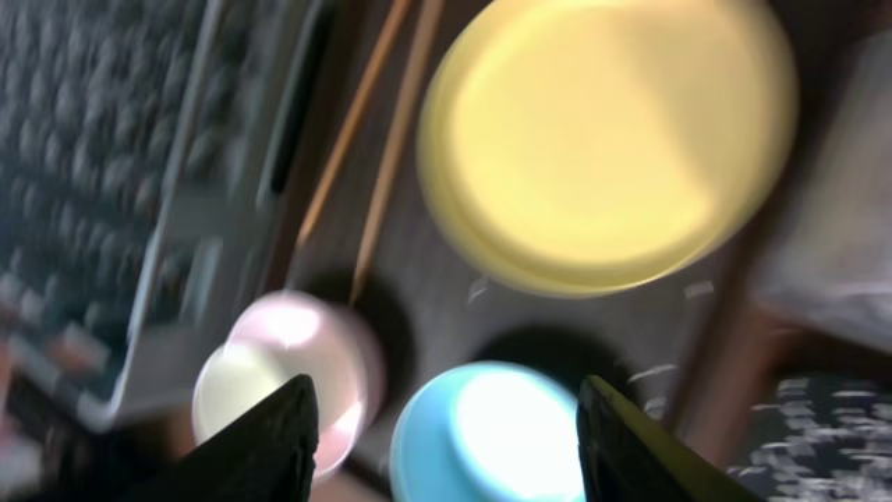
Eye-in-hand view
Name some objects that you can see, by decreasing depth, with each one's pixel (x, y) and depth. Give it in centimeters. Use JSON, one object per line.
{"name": "pink cup", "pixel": [282, 336], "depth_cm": 32.0}
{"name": "wooden chopstick", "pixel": [423, 39], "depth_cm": 30.8}
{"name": "blue bowl", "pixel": [431, 458], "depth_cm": 27.5}
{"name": "yellow plate", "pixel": [566, 147], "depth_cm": 26.8}

